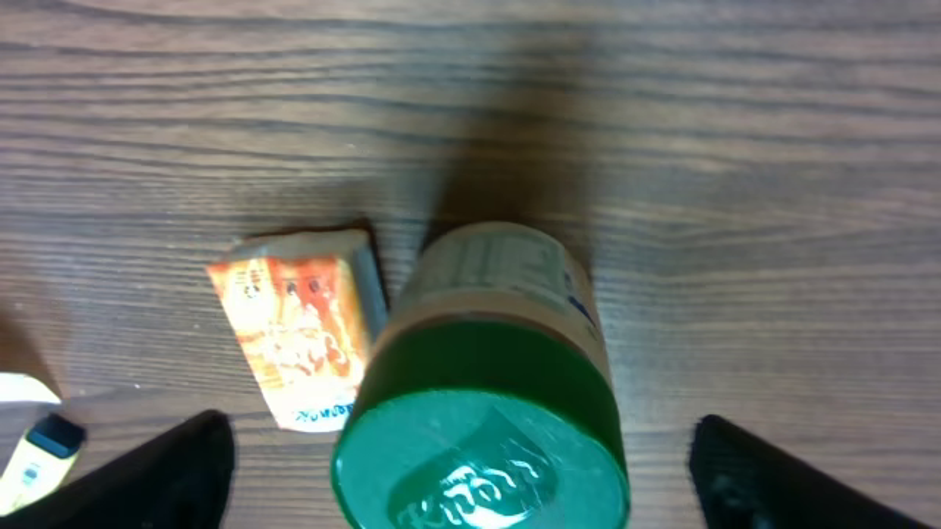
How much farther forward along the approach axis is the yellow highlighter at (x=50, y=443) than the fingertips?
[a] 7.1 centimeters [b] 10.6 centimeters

[b]

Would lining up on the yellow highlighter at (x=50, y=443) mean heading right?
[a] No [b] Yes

[a]

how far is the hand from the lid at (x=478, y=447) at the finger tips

0.4 centimeters.

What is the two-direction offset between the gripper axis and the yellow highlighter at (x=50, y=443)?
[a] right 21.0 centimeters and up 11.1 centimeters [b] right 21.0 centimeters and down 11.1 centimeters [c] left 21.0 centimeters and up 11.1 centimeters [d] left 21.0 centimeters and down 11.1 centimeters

[d]

